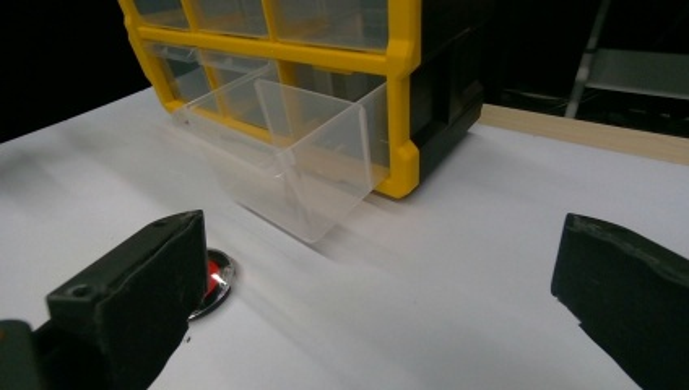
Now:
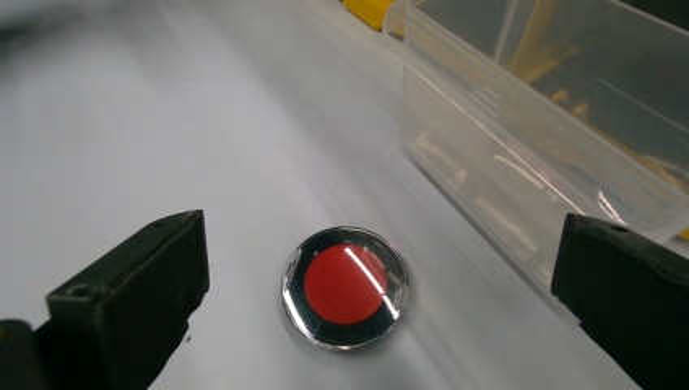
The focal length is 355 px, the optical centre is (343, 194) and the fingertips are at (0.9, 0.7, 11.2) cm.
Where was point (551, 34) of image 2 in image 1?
[310, 114]
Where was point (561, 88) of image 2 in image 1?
[327, 139]
